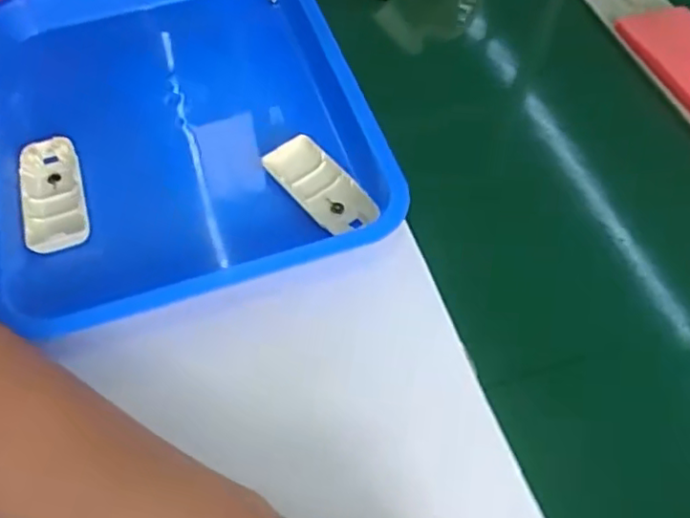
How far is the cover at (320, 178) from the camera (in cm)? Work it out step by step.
Opposite edges: (280, 144), (362, 226)
Real span ≈ 9.1 cm
Span in the image = √((362 - 280)² + (226 - 144)²) = 116 px
Focal length ≈ 610 px
Depth = focal length × real span / span in the image = 610 × 9.1 / 116 = 47.9 cm
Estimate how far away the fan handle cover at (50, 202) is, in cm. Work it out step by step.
Opposite edges: (42, 140), (59, 251)
Real span ≈ 8.9 cm
Span in the image = √((59 - 42)² + (251 - 140)²) = 112 px
Depth = focal length × real span / span in the image = 610 × 8.9 / 112 = 48.5 cm
